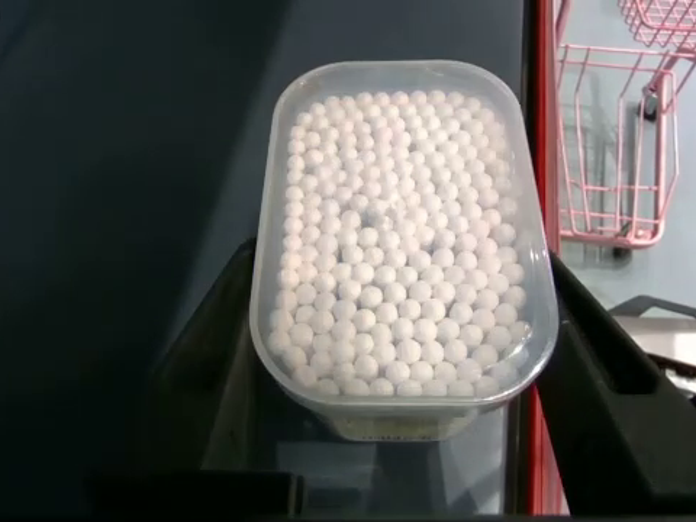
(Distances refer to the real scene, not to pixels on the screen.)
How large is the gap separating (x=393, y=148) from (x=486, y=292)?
45 millimetres

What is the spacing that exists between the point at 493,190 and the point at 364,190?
1.23 inches

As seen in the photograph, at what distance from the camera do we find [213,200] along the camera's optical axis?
234mm

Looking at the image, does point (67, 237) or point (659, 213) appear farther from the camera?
point (659, 213)

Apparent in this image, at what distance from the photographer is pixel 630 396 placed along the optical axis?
0.085 meters

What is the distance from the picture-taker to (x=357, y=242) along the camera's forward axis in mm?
112

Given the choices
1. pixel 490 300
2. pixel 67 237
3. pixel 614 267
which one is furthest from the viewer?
pixel 614 267

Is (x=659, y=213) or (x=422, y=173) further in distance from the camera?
(x=659, y=213)

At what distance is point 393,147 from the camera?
0.405ft

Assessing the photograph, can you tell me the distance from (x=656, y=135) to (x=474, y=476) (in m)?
1.552

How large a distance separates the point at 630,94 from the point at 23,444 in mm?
1727

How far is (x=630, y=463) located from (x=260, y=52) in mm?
274

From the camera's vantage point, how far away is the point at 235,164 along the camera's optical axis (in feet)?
0.801

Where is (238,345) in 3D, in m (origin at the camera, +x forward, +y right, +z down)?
(0.100, -0.023, 0.018)

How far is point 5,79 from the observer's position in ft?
0.870

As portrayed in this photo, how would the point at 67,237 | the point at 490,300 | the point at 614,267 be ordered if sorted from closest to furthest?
the point at 490,300 → the point at 67,237 → the point at 614,267

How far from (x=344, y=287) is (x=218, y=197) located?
148 mm

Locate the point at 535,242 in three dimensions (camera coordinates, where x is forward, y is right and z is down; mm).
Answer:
(108, 43, -4)

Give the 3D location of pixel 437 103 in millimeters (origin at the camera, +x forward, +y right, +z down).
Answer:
(129, 24, -42)

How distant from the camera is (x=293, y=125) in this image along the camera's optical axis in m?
0.130

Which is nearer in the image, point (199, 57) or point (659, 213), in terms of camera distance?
point (199, 57)

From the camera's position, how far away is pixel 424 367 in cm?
9.8

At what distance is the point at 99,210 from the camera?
233mm
